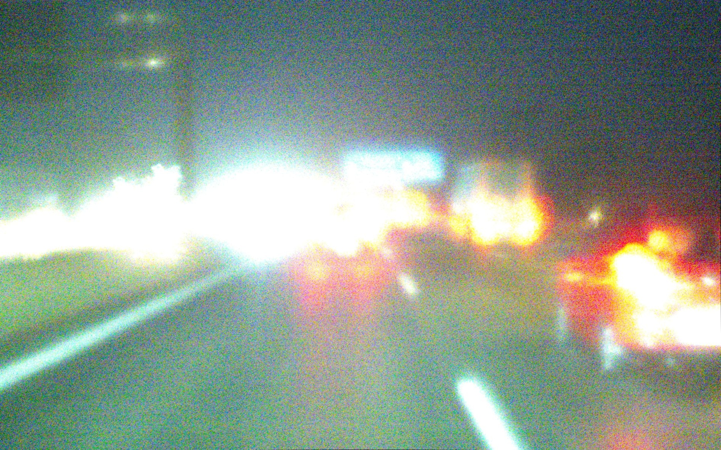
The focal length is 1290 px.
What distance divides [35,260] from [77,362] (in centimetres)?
381

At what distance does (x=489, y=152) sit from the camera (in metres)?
63.1

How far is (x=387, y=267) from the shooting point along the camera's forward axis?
3430 cm

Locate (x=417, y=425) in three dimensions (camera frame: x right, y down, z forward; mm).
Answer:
(407, 1397, 8820)

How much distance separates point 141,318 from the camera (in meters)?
17.2

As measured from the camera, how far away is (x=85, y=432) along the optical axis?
8680mm

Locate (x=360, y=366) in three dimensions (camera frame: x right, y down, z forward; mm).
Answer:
(20, 1399, 12352)

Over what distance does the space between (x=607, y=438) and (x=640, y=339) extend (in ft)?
5.02

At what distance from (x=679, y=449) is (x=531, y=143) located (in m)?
55.5

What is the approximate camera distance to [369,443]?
8268mm

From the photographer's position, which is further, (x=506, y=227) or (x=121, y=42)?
(x=506, y=227)

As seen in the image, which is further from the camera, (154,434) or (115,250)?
(115,250)

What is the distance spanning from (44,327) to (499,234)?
160ft

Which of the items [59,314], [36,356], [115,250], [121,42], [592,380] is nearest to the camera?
[592,380]

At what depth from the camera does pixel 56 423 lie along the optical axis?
8978 millimetres

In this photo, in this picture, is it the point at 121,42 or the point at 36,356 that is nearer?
the point at 36,356

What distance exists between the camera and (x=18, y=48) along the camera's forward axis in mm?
39950

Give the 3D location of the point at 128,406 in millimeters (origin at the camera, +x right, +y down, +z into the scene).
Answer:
(-1738, 1400, 9746)

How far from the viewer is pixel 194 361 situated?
12.5 metres

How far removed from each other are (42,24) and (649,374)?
33910 mm

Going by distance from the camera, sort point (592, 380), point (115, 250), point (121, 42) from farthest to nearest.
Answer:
1. point (121, 42)
2. point (115, 250)
3. point (592, 380)

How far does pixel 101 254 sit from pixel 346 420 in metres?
12.1

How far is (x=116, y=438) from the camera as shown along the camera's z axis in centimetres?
838
